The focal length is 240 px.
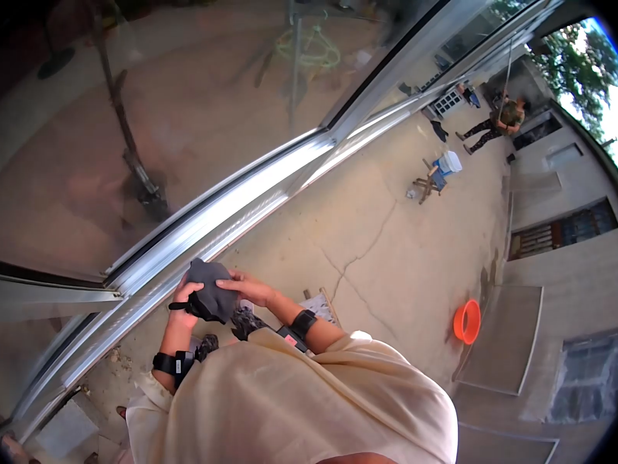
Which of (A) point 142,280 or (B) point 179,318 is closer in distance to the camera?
(B) point 179,318

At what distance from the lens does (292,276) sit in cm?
144.5

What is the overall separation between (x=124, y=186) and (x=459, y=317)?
297.5cm

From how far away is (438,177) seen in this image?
6.819 ft

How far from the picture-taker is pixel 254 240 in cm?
142.8

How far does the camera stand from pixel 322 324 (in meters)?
0.450

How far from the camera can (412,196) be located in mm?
2225

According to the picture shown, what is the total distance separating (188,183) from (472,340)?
3423mm

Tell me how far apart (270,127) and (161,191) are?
782 mm

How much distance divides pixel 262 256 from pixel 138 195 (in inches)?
31.63

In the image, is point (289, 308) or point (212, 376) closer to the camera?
point (212, 376)

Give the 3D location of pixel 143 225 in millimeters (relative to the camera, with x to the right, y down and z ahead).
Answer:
(-885, -35, 1052)

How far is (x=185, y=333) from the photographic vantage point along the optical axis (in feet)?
1.262

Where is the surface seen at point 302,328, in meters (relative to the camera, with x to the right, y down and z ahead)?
(-0.012, 0.193, 0.452)

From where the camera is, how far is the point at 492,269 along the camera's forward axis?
3008mm

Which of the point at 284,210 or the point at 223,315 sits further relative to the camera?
the point at 284,210

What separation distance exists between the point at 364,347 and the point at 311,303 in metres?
0.854

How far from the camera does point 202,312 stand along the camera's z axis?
0.433m

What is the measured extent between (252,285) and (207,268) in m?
0.099

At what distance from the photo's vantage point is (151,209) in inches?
41.76

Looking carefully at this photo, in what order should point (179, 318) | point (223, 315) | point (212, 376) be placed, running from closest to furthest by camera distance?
1. point (212, 376)
2. point (179, 318)
3. point (223, 315)

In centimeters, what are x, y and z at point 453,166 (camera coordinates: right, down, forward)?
(175.1, -78.1, 240.7)

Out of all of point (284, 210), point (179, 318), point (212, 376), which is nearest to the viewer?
point (212, 376)
